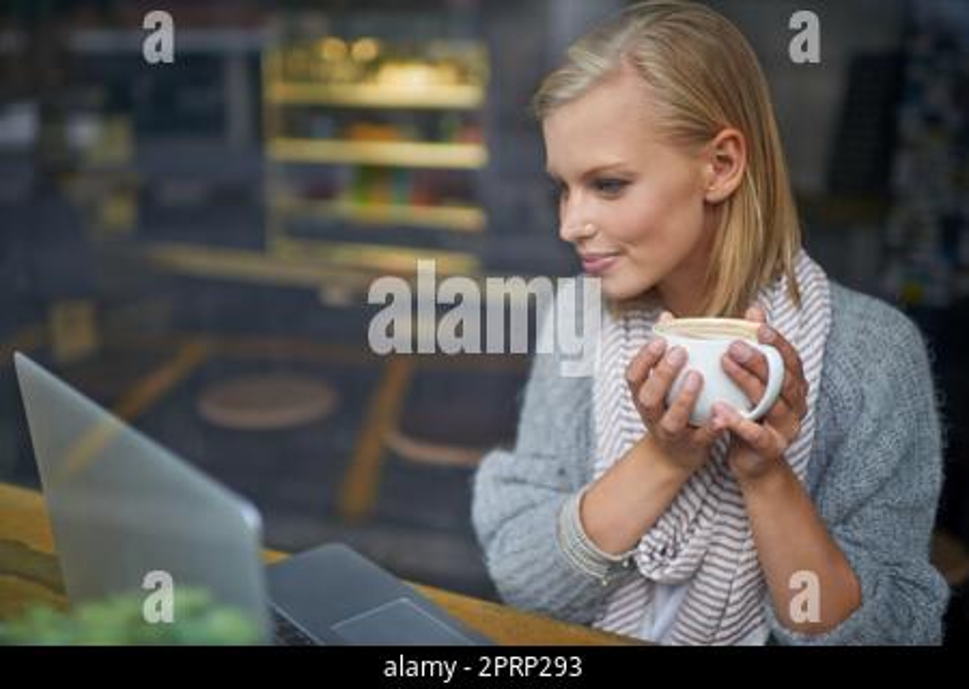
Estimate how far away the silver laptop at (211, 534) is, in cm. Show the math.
Edges: (15, 362), (488, 644)
True size ≈ 34.5 cm
Apparent size = √((488 − 15)² + (644 − 362)²) = 551 px
Focal length ≈ 1100 px
Distance = focal length × true size ÷ apparent size = 1100 × 34.5 ÷ 551 = 68.9 cm
